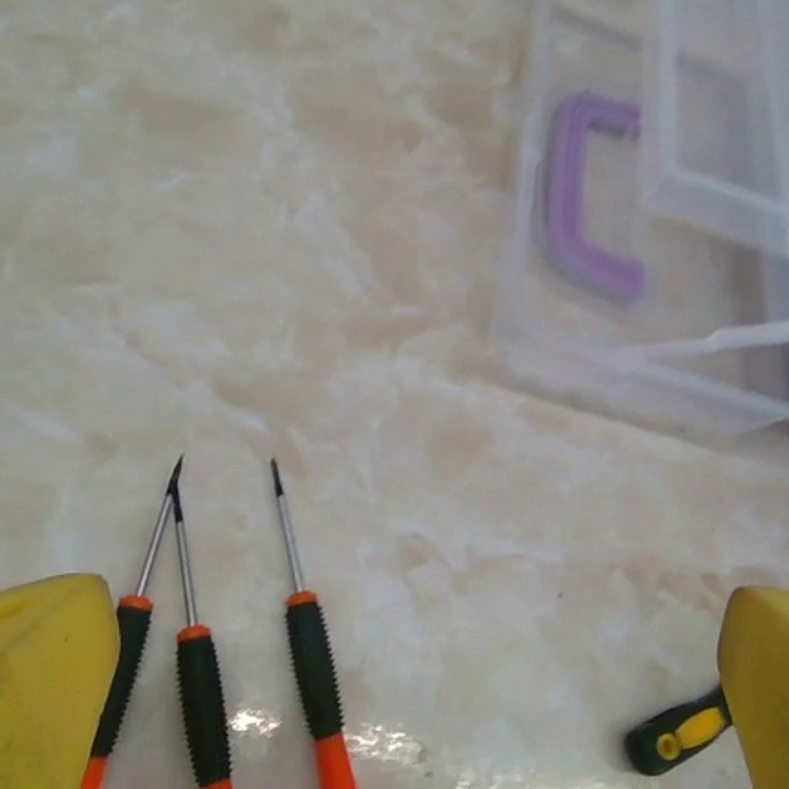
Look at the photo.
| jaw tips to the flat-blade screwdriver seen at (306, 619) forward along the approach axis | 11.0cm |
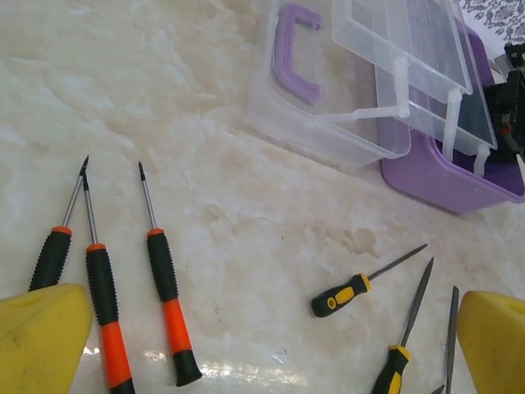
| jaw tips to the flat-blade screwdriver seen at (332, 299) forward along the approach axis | 14.0cm |
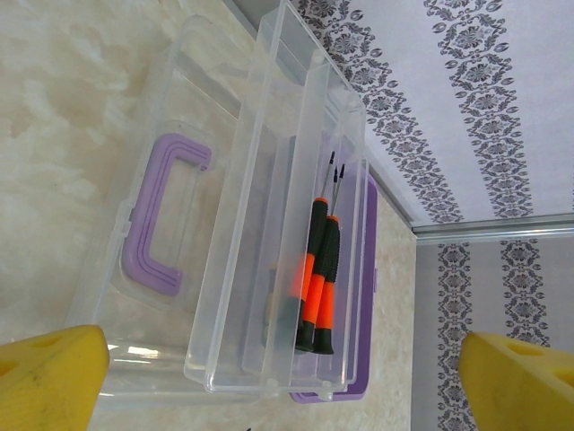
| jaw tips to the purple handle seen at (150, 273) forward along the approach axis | 15.0cm |
